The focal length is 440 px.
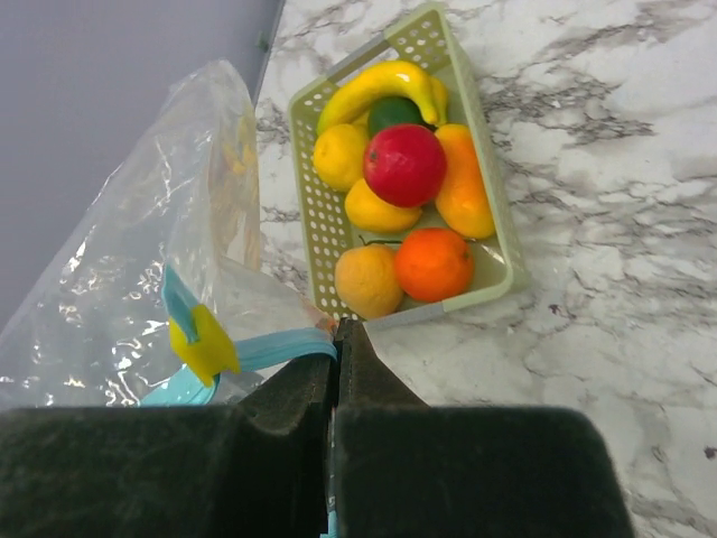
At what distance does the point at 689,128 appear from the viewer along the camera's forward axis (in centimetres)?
35.5

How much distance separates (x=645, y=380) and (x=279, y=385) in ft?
1.207

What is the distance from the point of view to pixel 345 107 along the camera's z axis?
1.615 feet

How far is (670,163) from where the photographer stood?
1.182ft

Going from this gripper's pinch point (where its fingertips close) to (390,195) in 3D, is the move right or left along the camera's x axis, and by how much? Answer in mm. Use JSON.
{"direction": "right", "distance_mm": 32}

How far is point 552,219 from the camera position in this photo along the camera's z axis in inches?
16.15

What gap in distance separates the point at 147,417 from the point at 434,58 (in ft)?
1.705

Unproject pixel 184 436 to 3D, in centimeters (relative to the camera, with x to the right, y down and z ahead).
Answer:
(-1.3, 1.2, 3.2)

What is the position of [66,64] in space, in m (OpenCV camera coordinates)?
(-0.369, -0.260, 0.542)

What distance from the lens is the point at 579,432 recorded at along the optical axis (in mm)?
32

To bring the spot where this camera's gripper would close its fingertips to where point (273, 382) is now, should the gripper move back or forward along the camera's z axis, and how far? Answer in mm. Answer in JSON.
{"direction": "back", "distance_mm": 59}

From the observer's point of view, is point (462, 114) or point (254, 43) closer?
point (462, 114)

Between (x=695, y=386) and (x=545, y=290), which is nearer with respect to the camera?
(x=695, y=386)

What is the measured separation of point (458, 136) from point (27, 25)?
0.513 meters

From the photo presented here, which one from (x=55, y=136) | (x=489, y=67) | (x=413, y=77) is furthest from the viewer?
(x=55, y=136)

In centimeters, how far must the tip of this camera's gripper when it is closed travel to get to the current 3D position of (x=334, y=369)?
4.9

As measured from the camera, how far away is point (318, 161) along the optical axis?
0.498m

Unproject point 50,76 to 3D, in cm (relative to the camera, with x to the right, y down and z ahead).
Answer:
(-38.2, -24.0, 53.3)

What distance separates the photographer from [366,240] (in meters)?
0.525

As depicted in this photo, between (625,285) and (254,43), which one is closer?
(625,285)

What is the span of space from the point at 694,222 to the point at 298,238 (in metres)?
0.436

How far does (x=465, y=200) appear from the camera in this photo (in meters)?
0.408

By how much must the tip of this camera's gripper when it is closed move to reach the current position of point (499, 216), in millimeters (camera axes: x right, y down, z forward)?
(117, -64, 206)

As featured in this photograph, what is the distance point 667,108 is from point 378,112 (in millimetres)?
262

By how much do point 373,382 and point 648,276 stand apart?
0.360 meters

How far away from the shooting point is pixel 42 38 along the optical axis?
1.699 ft

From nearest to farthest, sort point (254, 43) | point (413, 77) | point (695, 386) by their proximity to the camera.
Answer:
point (695, 386) < point (413, 77) < point (254, 43)
